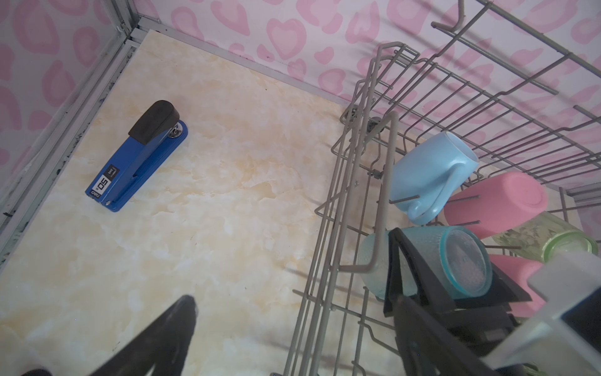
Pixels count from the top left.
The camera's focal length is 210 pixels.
[request] Right or left — which way should the gripper go to back away from the blue stapler at (136, 160)?
[reply] Right
[request] To bring the teal tumbler at (426, 248) into line with the stationary gripper, toward which side of the picture should it be moved?
[reply] Left
[request] Would the gripper's fingertips be past the blue stapler at (136, 160) after a 4 in push forward?
[reply] No
[request] With the blue stapler at (136, 160) as the reference, is the teal tumbler at (426, 248) down or up on screen?
[reply] Down
[request] Does a forward translation of 7.9 in leave the gripper's fingertips short of the point level with the teal tumbler at (426, 248)?
[reply] No
